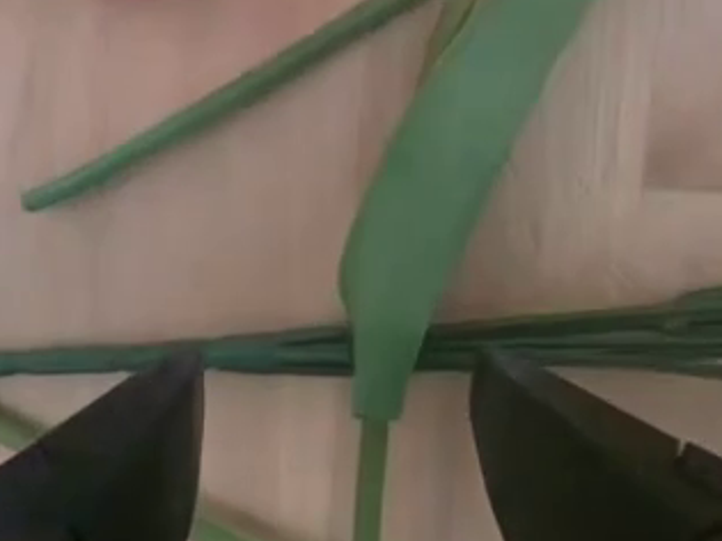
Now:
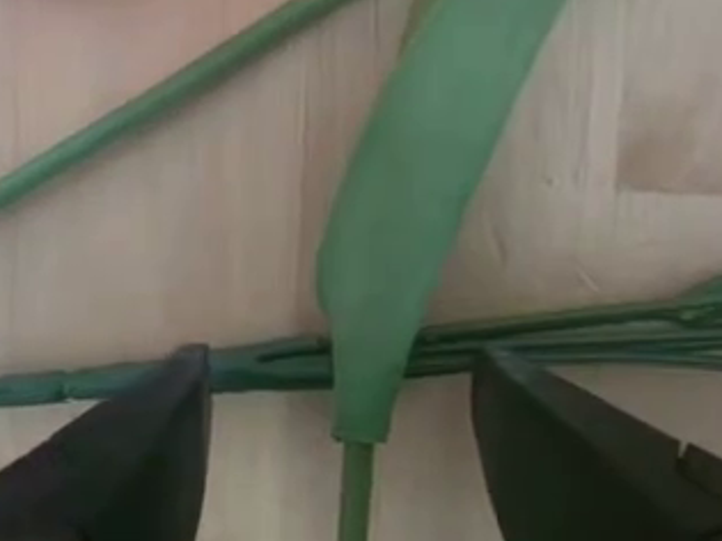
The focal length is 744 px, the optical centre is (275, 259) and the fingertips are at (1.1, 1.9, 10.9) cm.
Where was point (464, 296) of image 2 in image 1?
[489, 294]
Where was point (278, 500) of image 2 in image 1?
[328, 463]
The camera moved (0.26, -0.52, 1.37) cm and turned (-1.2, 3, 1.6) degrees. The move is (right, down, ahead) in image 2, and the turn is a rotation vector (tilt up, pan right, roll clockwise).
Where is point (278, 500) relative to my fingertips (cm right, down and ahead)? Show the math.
In image 1: (328, 463)
Lens distortion: small
Corrected for the turn = (328, 463) rotated by (1.2, -3, -1.6) degrees = (294, 445)
Shift in y = 445 - 500 = -55 px
Pixels from centre = 445 - 259 = 186 px
Depth = (focal length * move down - pixels from centre * move ahead) / shift = (744 * (-0.52) - 186 * 1.37) / (-55) = (-386.88 - 254.82) / (-55) = -641.7 / (-55) = 11.7 cm
Right of the camera = (x - centre x) * depth / focal length = (278 - 275) * 11.7 / 744 = 0.0 cm
Down from the camera = (y - centre y) * depth / focal length = (500 - 259) * 11.7 / 744 = 3.8 cm
Offset = (right, down, depth) - fingertips = (0.0, 3.8, 11.7) - (1.1, 1.9, 10.9) = (-1.1, 1.9, 0.8) cm
Between the fingers? no
